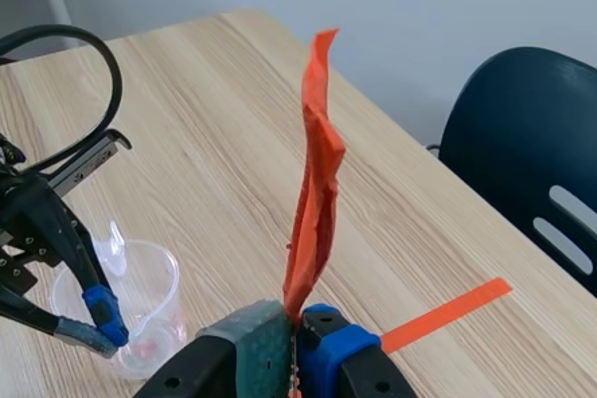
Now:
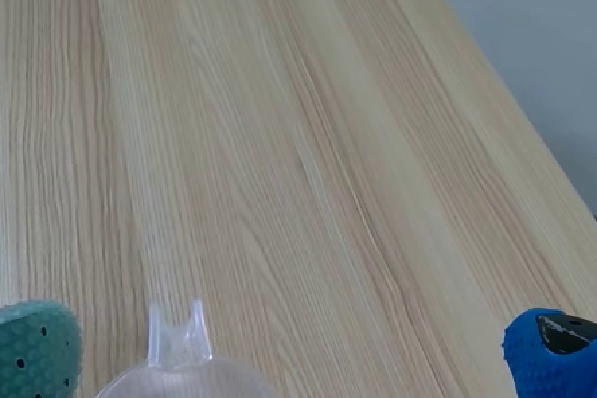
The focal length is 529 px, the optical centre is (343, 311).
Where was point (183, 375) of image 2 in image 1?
[110, 257]
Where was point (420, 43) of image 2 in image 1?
[262, 56]
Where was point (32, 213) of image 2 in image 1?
hidden
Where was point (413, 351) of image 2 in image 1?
[281, 242]
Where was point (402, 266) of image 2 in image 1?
[267, 196]
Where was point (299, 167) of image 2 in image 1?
[184, 155]
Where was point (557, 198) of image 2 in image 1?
[378, 128]
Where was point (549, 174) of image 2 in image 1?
[370, 114]
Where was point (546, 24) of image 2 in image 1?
[375, 21]
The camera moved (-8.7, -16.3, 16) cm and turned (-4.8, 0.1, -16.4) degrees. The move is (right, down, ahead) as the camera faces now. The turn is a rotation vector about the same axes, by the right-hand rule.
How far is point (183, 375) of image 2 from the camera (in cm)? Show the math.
Same point in image 1: (110, 257)
Lens distortion: small
Without the rotation = (110, 257) rotated by (4.8, -0.1, 16.4) degrees = (136, 147)
Disparity in y = 147 - 375 = -228 px
Pixels from centre = 147 - 311 = -164 px
Depth = (focal length × move down - pixels from centre × move ahead) / disparity = (529 × (-16.3) - (-164) × 16) / (-228) = (-8622.7 - (-2624)) / (-228) = -5998.7 / (-228) = 26.3 cm
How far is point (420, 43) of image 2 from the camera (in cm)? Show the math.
Same point in image 1: (262, 56)
Lens distortion: small
Without the rotation = (262, 56) rotated by (4.8, -0.1, 16.4) degrees = (343, -14)
Disparity in x = 343 - 420 = -77 px
Pixels from centre = 343 - 343 = 0 px
Depth = (focal length × move right - pixels from centre × move ahead) / disparity = (529 × (-8.7) - 0 × 16) / (-77) = (-4602.3 - 0) / (-77) = -4602.3 / (-77) = 59.8 cm
